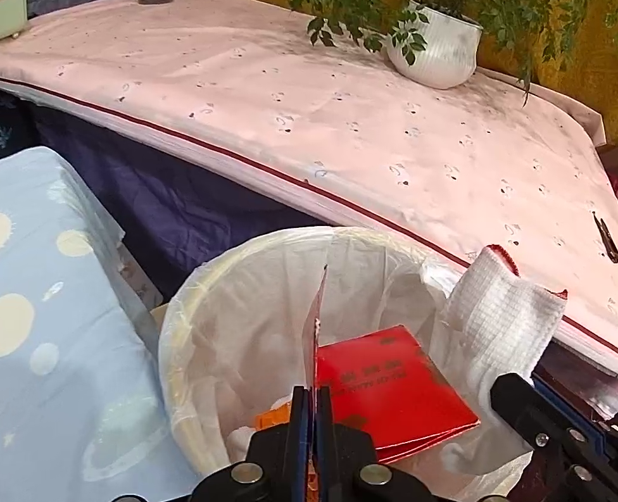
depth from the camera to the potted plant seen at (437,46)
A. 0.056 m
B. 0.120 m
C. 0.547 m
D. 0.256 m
C
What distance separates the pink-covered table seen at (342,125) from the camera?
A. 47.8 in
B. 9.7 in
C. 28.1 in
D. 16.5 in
D
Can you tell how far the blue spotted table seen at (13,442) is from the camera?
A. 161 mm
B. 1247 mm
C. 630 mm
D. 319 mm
A
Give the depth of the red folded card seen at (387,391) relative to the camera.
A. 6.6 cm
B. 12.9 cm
B
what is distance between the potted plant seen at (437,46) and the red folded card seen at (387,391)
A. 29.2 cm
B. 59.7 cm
B
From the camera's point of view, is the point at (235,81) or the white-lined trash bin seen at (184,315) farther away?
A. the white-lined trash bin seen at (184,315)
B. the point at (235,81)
B
